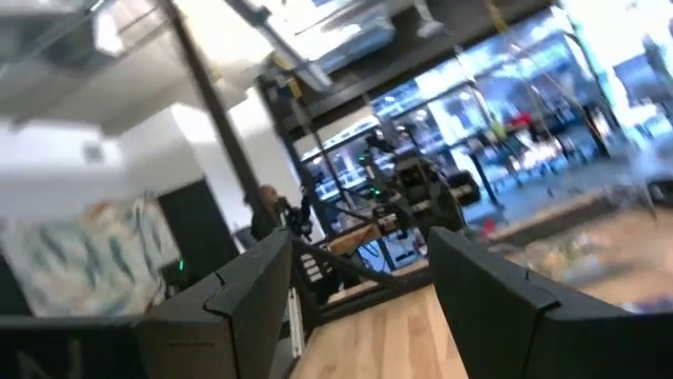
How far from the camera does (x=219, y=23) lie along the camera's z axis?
9.442ft

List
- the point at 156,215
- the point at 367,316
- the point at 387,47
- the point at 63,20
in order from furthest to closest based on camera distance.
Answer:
the point at 387,47
the point at 156,215
the point at 63,20
the point at 367,316

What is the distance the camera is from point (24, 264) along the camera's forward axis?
2192mm

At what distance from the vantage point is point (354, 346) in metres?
0.636

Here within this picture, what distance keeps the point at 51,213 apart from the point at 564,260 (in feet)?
10.898

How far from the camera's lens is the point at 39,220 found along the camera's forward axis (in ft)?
8.365

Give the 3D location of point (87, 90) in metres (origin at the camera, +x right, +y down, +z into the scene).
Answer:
(-2.135, -0.849, 2.941)

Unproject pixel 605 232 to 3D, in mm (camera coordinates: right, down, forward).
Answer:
(447, 72, 563)

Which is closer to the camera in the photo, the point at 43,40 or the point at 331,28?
the point at 43,40

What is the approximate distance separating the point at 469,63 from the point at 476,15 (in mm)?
525

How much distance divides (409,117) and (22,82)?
3.598m

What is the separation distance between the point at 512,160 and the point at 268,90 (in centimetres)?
303.7

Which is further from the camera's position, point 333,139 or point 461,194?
point 333,139

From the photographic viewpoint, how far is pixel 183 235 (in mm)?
3334

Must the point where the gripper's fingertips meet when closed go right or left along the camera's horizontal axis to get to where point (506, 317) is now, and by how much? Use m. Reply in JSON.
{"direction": "right", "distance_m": 0.023}

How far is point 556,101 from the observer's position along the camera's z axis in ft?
12.887

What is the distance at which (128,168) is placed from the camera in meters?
3.543

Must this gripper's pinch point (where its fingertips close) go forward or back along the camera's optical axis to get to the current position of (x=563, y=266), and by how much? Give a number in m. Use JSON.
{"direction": "forward", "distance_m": 0.401}

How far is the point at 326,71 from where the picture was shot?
4100mm

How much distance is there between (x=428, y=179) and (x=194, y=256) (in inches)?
124.93

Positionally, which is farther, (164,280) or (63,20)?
(63,20)

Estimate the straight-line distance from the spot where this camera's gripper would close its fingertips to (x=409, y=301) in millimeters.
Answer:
660

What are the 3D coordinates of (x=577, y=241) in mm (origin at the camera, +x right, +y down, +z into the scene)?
(393, 86, 550)

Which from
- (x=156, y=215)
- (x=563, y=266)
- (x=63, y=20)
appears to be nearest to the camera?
(x=563, y=266)

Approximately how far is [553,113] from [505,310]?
4698mm

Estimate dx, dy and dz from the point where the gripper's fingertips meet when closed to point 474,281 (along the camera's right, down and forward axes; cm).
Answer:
(2.2, 0.3, -3.1)

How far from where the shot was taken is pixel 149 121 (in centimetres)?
352.9
